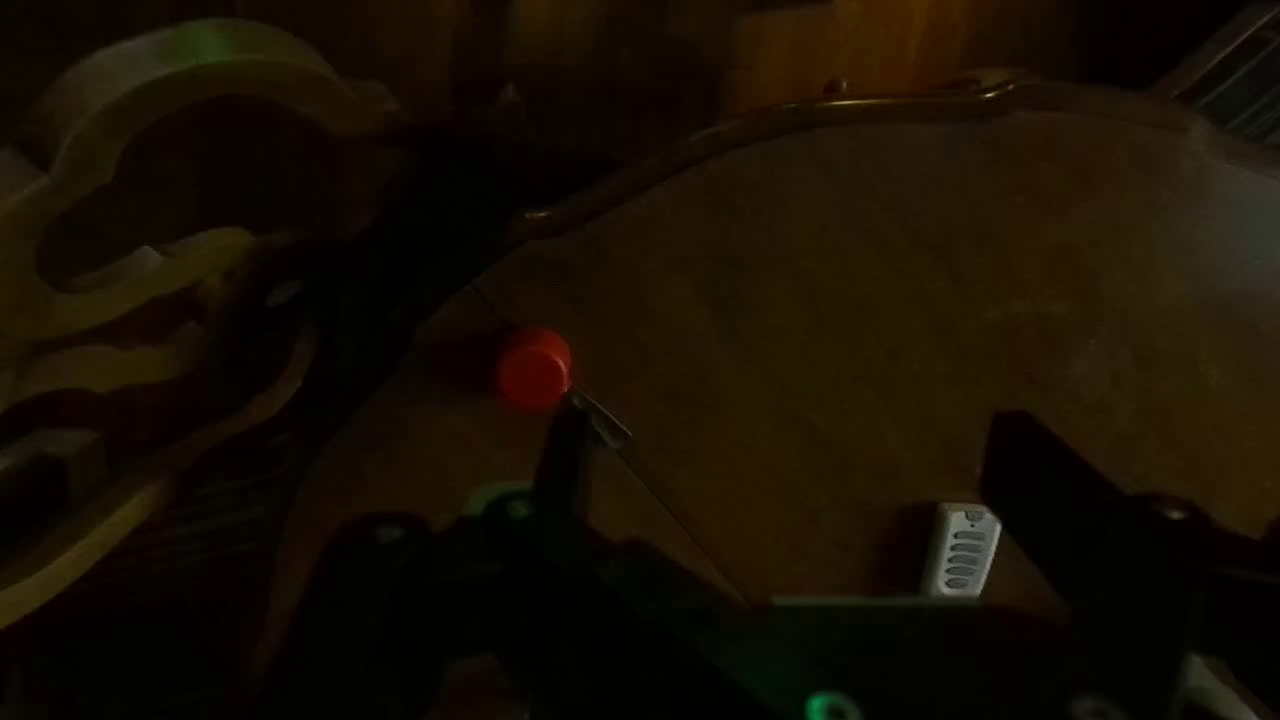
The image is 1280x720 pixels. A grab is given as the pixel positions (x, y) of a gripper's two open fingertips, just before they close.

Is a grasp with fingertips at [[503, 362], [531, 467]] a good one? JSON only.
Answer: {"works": false, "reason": "finger_hits_object"}

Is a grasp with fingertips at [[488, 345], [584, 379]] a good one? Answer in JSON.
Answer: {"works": true}

